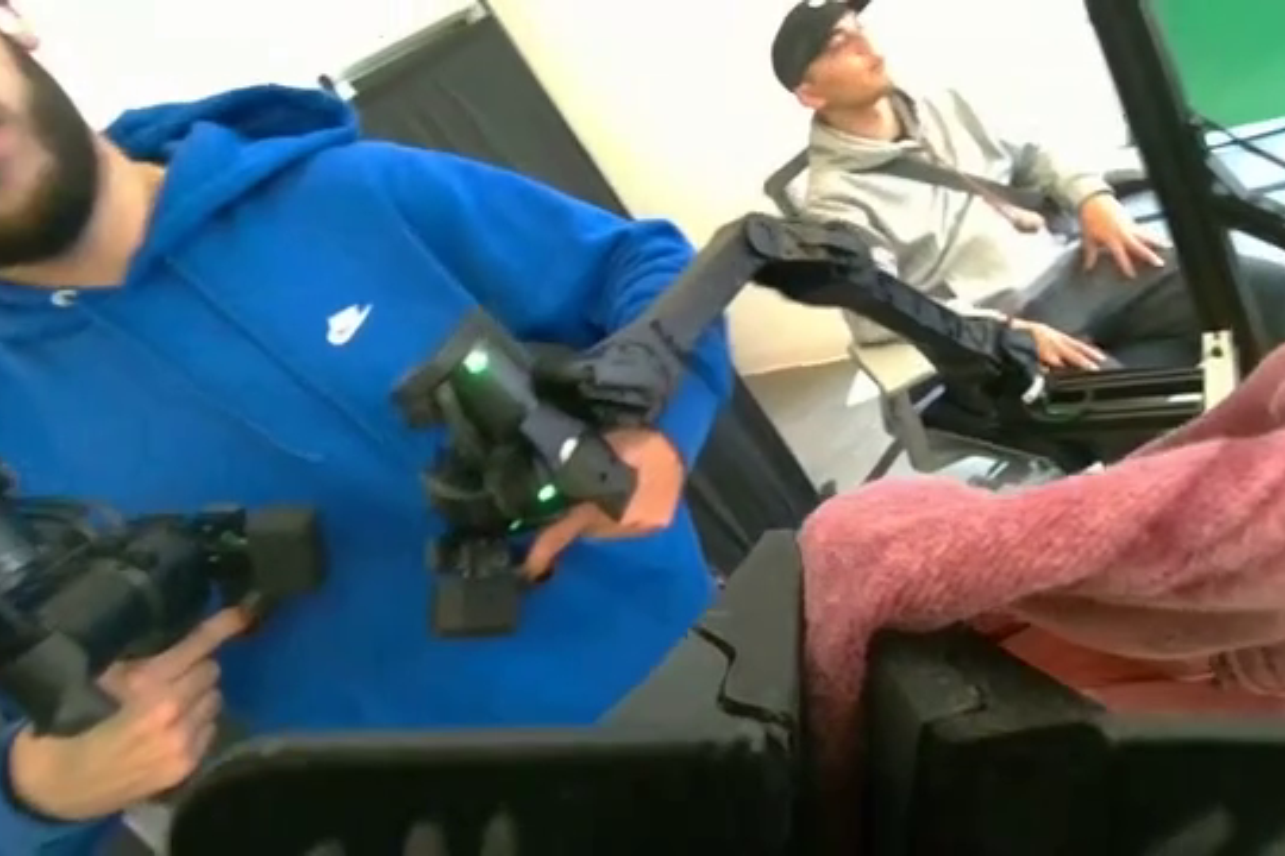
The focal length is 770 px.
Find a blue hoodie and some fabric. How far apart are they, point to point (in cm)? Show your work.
Blue hoodie: at (172, 393), depth ≈ 60.7 cm
Fabric: at (950, 241), depth ≈ 159.9 cm
Gap in the image plane ≈ 96.5 cm
Depth gap = 159.9 - 60.7 = 99.2 cm
Distance = √(gap in the image plane² + depth gap²) = √(96.5² + 99.2²) = 138.4 cm
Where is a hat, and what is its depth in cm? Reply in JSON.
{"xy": [807, 36], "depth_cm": 152.9}
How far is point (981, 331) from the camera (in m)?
0.90
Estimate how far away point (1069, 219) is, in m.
1.66
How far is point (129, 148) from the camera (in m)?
0.66
